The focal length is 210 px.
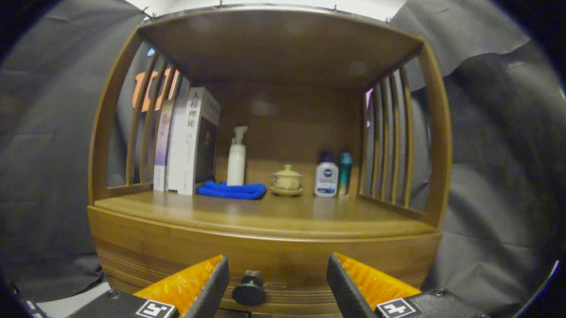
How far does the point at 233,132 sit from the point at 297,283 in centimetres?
49.9

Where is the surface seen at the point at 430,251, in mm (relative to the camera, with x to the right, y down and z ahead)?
(224, 149, 226)

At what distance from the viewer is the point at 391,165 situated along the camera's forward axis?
0.434m

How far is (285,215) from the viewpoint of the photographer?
31.3 cm

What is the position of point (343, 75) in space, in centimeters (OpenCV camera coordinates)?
(16.1, -26.2, 51.5)

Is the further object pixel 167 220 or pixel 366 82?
pixel 366 82

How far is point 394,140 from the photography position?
409mm

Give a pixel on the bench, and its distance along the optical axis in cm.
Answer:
(273, 211), 33.9 cm

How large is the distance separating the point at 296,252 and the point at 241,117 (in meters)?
0.496

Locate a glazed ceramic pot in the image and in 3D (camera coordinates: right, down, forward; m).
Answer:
(285, 180), at (0.007, 0.061, 0.518)

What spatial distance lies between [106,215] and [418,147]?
1119mm

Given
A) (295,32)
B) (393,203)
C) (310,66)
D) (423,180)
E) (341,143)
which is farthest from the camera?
(423,180)

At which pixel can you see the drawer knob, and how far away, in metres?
(249, 289), 0.178 metres

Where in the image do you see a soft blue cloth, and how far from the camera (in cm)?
(232, 190), 43.9 cm

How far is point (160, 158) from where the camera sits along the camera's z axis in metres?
0.422

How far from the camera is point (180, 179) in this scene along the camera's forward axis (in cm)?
42.0

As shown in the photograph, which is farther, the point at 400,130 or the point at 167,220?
the point at 400,130

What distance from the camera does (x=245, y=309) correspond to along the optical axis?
208 millimetres

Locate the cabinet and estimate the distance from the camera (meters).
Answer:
(266, 244), 0.220 meters

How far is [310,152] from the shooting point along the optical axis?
2.005 feet

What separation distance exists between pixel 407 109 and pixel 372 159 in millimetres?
222

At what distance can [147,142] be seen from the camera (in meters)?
0.399
